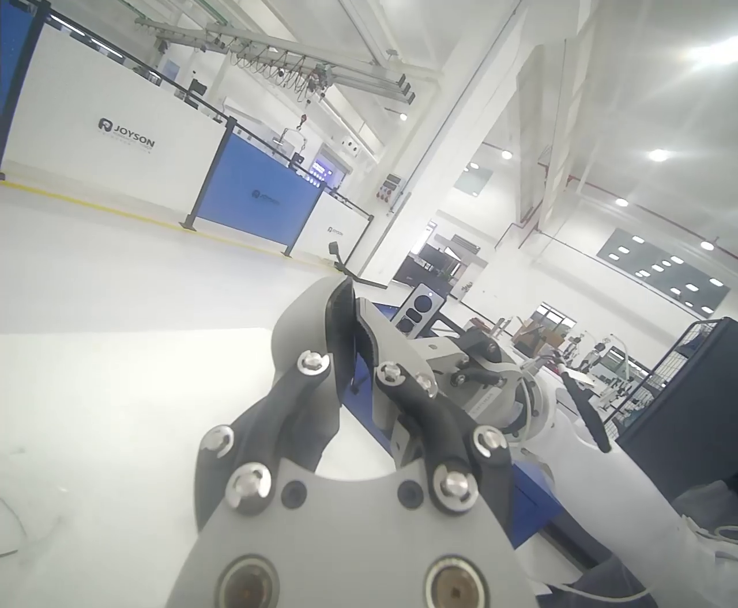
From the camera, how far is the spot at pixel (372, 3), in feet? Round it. Seen from the camera, the spot at pixel (372, 3) lies at a depth of 12 ft.
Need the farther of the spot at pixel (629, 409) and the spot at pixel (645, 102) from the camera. From the camera's viewpoint, the farther of the spot at pixel (629, 409) and the spot at pixel (645, 102) is the spot at pixel (645, 102).
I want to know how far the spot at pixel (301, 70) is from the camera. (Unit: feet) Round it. The spot at pixel (301, 70) sits 15 ft from the camera.
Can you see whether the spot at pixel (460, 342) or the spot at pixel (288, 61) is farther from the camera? Comparing the spot at pixel (288, 61) and the spot at pixel (460, 342), the more distant object is the spot at pixel (288, 61).
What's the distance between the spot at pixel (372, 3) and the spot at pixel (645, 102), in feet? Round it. The distance of the spot at pixel (372, 3) from the spot at pixel (645, 102) is about 16 ft.
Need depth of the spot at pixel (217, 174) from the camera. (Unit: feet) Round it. The depth of the spot at pixel (217, 174) is 9 ft.
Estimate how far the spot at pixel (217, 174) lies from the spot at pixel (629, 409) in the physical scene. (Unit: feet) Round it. Taking depth into account, the spot at pixel (629, 409) and the spot at pixel (217, 174) are 13 ft apart.
